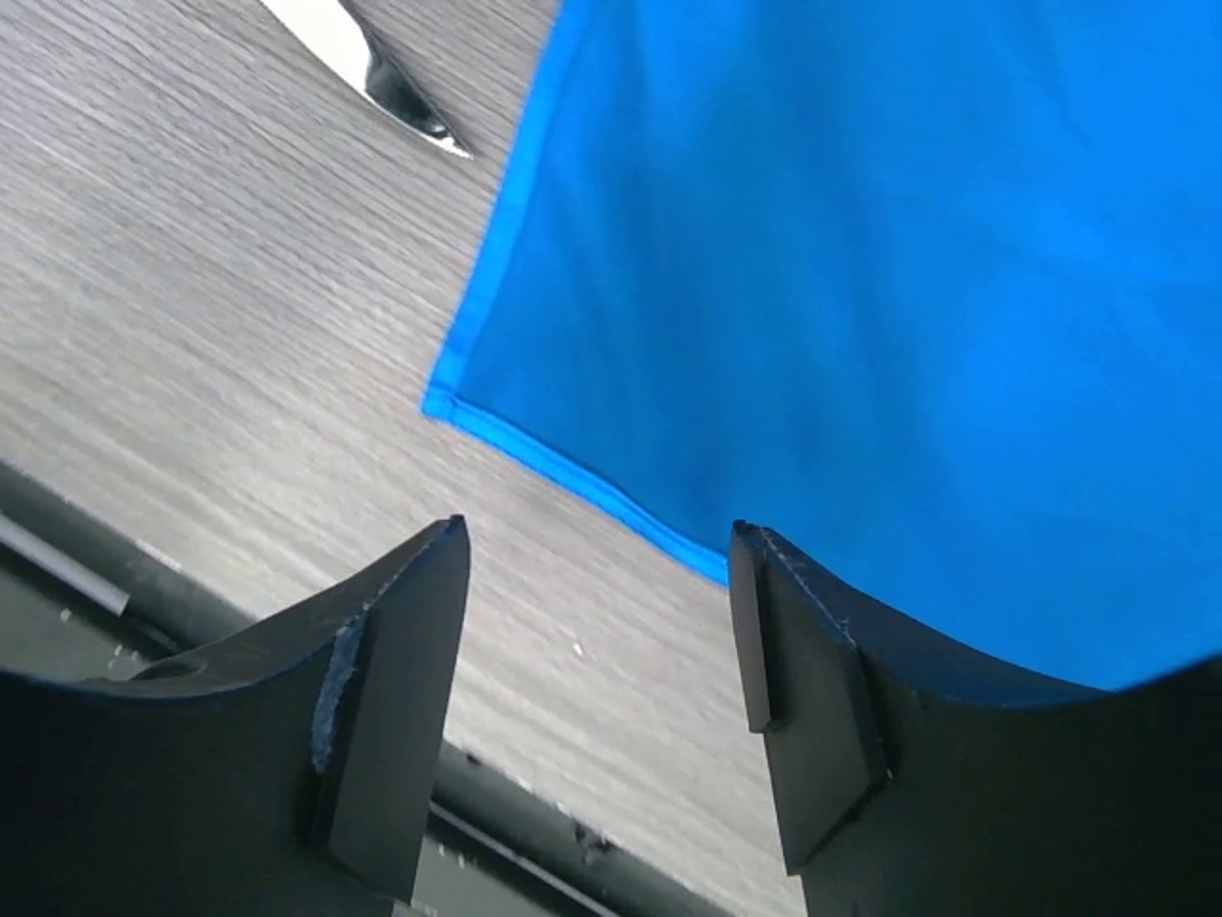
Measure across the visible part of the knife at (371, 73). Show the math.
Actual span: about 1.3 cm
Opposite edges: (356, 89), (389, 54)
Span in pixels = sqrt((389 - 356)^2 + (89 - 54)^2) = 48 px
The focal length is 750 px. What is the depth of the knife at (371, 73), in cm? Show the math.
Depth = focal length * actual span / span in pixels = 750 * 1.3 / 48 = 20.3 cm
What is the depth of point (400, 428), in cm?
22.6
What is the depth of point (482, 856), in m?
0.273
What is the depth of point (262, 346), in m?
0.225
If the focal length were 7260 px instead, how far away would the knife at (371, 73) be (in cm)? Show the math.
Depth = focal length * actual span / span in pixels = 7260 * 1.3 / 48 = 196.6 cm
